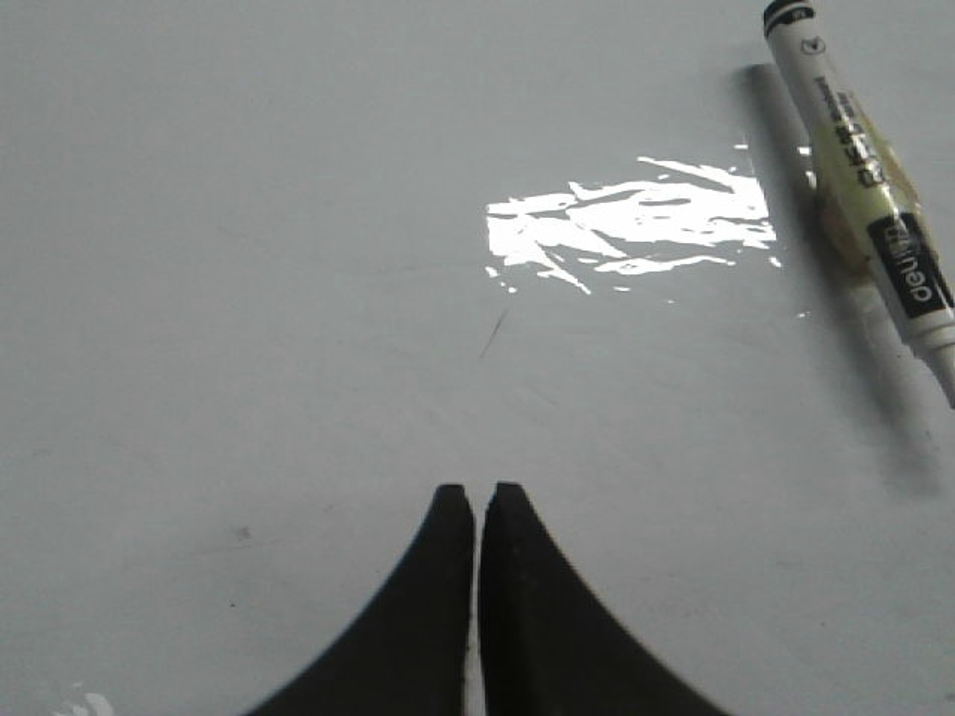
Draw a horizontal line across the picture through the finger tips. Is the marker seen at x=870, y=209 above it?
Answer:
yes
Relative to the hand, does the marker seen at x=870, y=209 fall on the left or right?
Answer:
right
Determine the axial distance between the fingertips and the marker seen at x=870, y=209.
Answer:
10.3 centimetres
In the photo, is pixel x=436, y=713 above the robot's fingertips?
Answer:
no
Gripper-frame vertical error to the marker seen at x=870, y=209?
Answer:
3.1 centimetres up
